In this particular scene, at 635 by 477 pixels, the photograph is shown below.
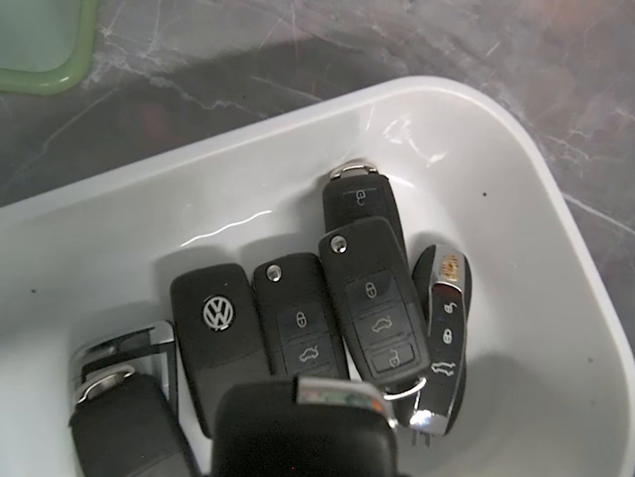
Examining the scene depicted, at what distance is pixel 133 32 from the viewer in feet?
0.747

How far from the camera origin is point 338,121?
0.177 metres

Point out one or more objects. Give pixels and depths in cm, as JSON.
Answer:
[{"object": "black car key", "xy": [297, 441], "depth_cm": 7.4}]

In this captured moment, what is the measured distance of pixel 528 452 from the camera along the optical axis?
195mm

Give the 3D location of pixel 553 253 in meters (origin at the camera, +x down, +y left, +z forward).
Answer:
(0.005, -0.094, 0.194)

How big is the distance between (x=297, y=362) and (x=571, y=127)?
210 millimetres

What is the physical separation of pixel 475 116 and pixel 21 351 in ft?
0.655

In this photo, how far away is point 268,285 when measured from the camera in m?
0.198

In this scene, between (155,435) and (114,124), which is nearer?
(155,435)

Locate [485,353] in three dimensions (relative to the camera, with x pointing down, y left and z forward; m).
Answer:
(0.053, -0.082, 0.238)

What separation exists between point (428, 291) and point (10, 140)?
0.634 feet

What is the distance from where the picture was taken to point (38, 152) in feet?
0.676

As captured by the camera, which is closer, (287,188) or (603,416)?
(603,416)

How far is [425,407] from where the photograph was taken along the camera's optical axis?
0.677ft

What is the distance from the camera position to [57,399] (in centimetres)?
18.9

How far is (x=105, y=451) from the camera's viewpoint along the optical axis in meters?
0.166

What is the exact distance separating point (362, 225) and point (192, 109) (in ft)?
0.324

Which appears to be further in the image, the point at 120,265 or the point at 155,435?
the point at 120,265
